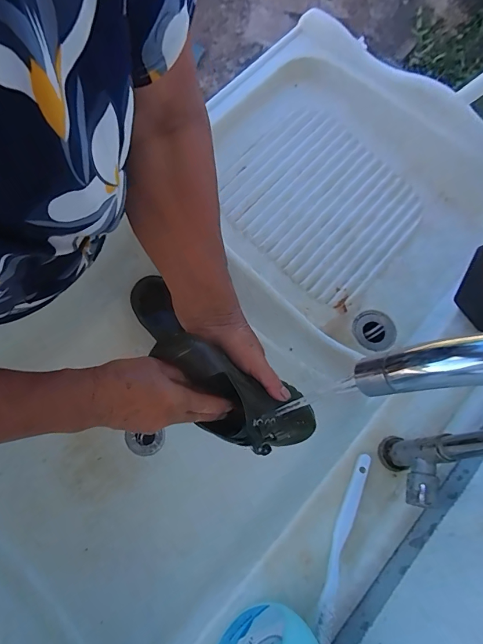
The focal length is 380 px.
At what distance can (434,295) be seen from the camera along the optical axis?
0.69 meters

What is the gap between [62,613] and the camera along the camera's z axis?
422mm

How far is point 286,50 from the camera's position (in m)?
0.76

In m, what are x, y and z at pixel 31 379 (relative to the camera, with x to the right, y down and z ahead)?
(-0.173, 0.049, 0.280)

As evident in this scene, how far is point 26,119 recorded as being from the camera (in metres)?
0.19

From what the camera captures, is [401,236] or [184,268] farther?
[401,236]

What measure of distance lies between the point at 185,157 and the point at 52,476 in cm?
52.3

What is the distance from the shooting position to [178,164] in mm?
347

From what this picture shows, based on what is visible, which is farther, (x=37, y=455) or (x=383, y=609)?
(x=37, y=455)

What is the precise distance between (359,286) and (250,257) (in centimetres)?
18.3

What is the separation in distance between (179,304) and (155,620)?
0.44 metres

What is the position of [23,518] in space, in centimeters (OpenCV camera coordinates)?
(-33.4, 30.2, 49.0)

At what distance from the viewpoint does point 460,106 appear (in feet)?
2.31

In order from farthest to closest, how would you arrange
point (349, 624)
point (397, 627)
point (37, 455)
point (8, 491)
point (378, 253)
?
point (378, 253)
point (37, 455)
point (8, 491)
point (349, 624)
point (397, 627)

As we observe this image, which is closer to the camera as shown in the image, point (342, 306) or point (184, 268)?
point (184, 268)

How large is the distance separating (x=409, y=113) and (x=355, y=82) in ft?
0.34

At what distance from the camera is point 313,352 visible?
24.01 inches

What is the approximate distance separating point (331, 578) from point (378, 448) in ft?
0.53

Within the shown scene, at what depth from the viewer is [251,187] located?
672mm

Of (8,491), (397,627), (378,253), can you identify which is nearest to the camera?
(397,627)

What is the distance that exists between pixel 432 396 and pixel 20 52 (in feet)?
1.72

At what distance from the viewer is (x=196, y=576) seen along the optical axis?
520mm

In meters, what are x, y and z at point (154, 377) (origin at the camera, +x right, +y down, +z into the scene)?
(-0.083, 0.055, 0.335)
